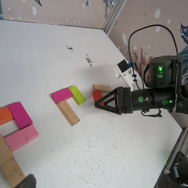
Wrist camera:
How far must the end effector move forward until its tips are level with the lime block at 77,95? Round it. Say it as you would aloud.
Thirty-one centimetres
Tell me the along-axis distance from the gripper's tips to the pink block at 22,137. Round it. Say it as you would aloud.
Fifteen centimetres
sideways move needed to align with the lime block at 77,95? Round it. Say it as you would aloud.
Left by six centimetres
